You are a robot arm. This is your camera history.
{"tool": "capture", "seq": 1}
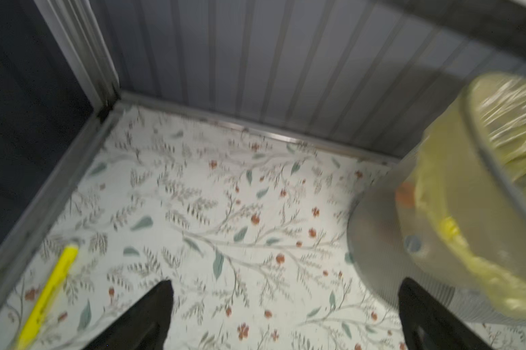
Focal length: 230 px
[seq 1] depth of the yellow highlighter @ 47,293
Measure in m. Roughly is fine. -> 0.27 meters
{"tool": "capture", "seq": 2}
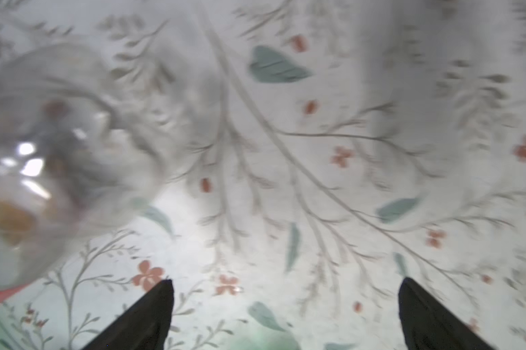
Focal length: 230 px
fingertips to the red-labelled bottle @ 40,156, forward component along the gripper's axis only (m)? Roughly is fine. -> 0.04 meters
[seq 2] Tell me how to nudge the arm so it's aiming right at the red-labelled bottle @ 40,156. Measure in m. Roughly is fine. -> 0.12 meters to the left, 0.04 meters up
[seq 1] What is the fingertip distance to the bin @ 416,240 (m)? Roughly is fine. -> 0.26 meters
